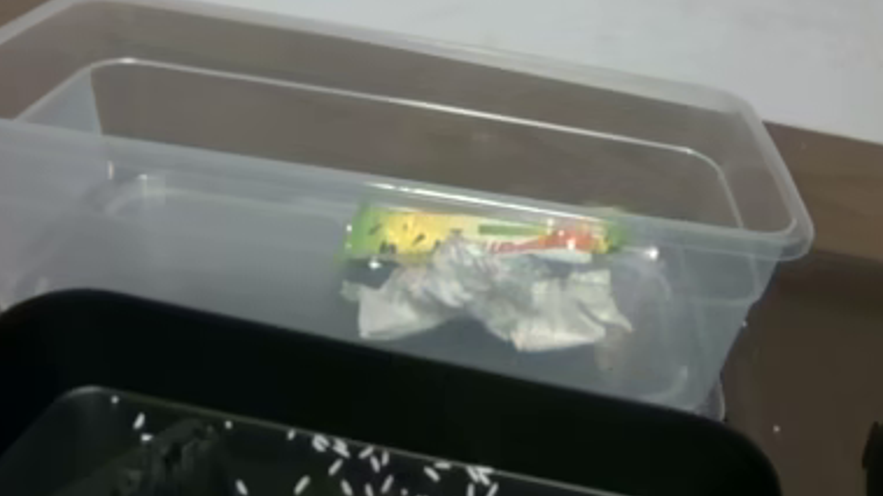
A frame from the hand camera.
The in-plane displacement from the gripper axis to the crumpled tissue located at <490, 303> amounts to 0.8 in to the left and 3.7 in down.
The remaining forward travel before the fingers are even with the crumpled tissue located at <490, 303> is 6.7 in.
